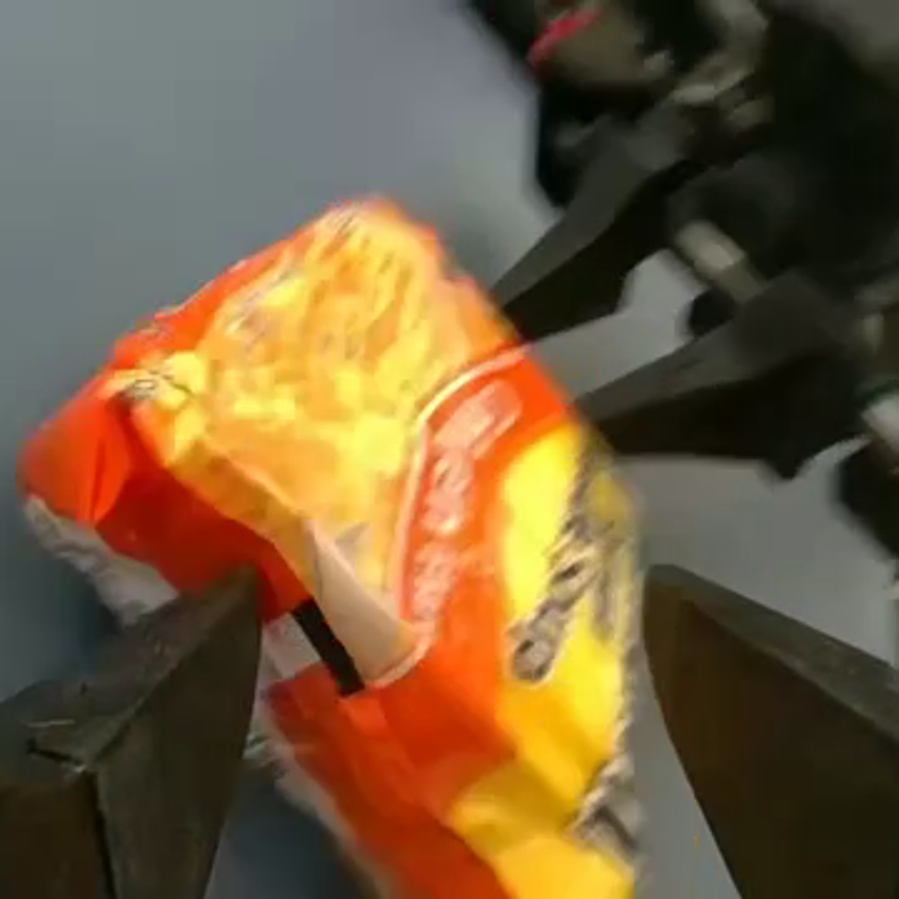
I can touch the packet with my fingertips by moving two centimetres left, two centimetres up and two centimetres forward.
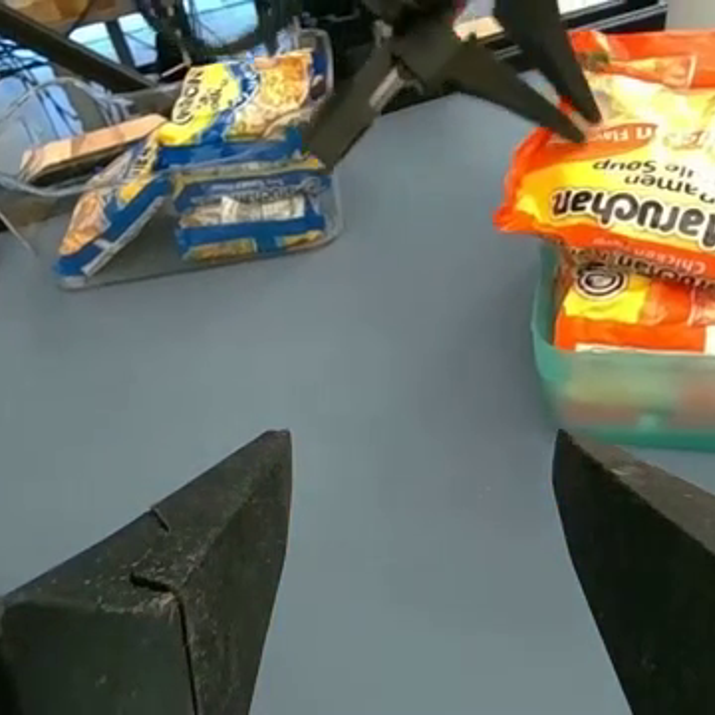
I can touch the orange-red crinkly plastic Maruchan packet @ <684, 195> with my fingertips by moving twelve centimetres right, two centimetres up and seventeen centimetres forward.
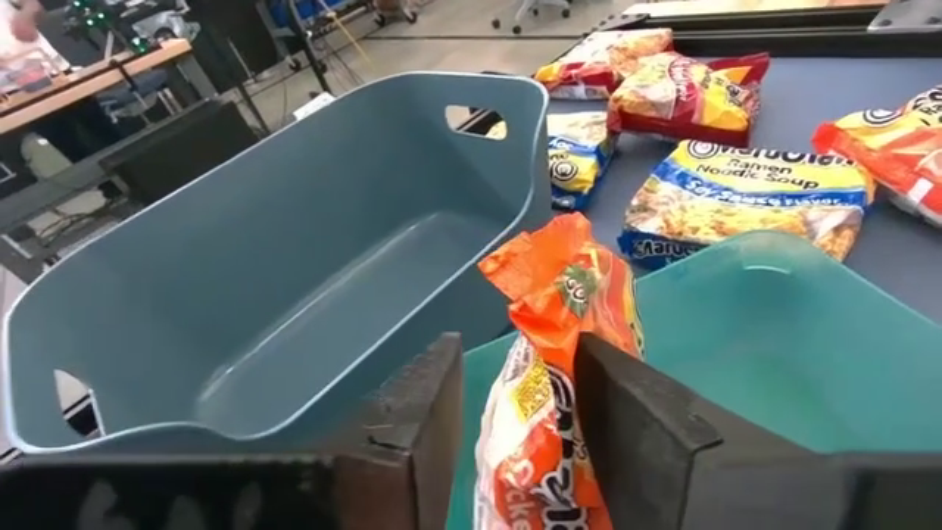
I can touch the yellow-and-blue noodle packet @ <721, 192> with my fingertips by moving fourteen centimetres right, zero centimetres up and nineteen centimetres forward.
